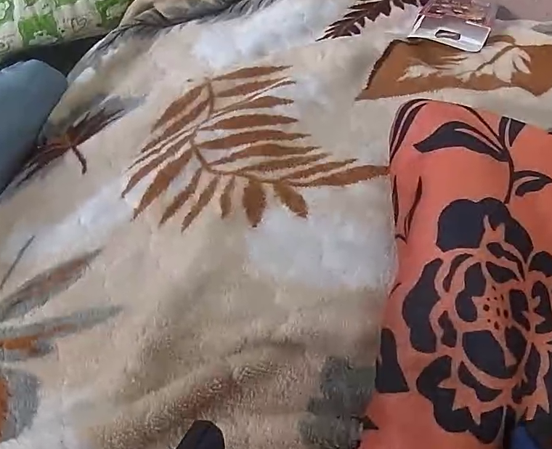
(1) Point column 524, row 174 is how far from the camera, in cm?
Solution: 15.5 centimeters
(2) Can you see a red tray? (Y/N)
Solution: N
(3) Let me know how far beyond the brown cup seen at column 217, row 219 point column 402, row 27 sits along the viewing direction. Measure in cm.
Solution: no brown cup in this image
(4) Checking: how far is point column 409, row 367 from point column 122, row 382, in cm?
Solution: 11.0 centimeters
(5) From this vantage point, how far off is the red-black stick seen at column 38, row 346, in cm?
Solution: no red-black stick in this image
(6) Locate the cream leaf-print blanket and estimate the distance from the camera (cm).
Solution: column 189, row 261, 19.9 centimeters
